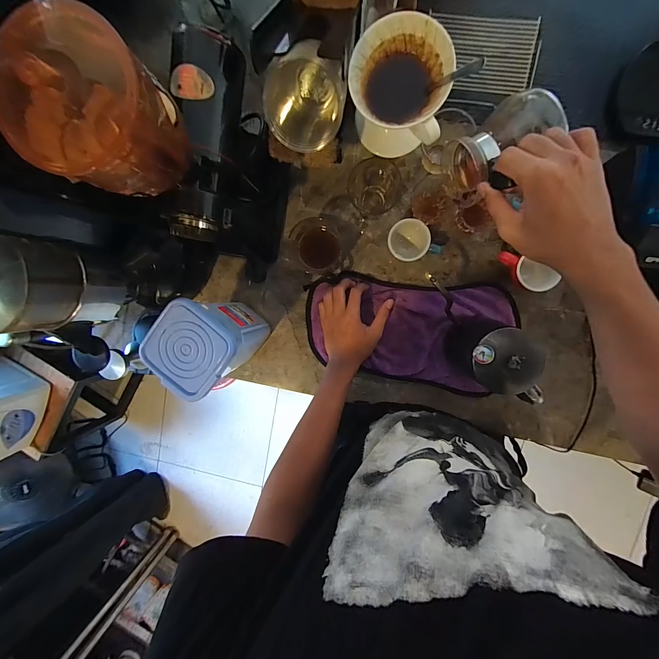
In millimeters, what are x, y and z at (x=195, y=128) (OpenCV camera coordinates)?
(-150, -226, 341)

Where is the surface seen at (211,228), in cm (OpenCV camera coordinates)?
(-15.0, -12.8, 38.4)

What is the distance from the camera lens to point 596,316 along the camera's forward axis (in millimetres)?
289

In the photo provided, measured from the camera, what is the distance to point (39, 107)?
23.3 cm

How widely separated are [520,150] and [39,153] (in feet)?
1.289

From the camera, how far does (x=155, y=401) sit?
1600 millimetres

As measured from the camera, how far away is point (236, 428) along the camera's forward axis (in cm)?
162.6

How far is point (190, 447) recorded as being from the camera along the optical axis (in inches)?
64.40

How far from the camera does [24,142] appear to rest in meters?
0.212

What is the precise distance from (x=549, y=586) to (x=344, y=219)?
1.624 ft

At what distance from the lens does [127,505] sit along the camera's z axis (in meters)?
1.340

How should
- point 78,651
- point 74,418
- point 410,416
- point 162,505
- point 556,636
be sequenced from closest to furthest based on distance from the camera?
point 556,636 < point 410,416 < point 78,651 < point 74,418 < point 162,505

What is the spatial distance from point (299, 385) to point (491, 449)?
0.325 meters

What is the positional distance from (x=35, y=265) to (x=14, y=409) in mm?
1116

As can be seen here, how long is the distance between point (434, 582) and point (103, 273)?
0.452 m

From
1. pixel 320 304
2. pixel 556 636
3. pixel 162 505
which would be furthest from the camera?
pixel 162 505

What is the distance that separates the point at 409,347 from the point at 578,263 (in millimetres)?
285

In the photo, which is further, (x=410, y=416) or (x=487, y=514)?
(x=410, y=416)

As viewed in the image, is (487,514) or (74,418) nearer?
(487,514)

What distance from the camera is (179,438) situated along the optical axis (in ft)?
5.316

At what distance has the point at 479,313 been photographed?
51.1 centimetres

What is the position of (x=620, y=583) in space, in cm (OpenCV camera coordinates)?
(18.6, 16.2, 19.3)

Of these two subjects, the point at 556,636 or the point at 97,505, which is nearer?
the point at 556,636
